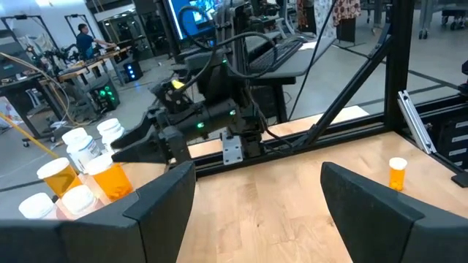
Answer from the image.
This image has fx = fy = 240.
Query: Going 30 cm along the direction the fingers point: short of the round white cap at (55, 165) still?
Result: no
Query: need to line the fingers up with the round white cap at (55, 165), which way, left or right?
Result: left
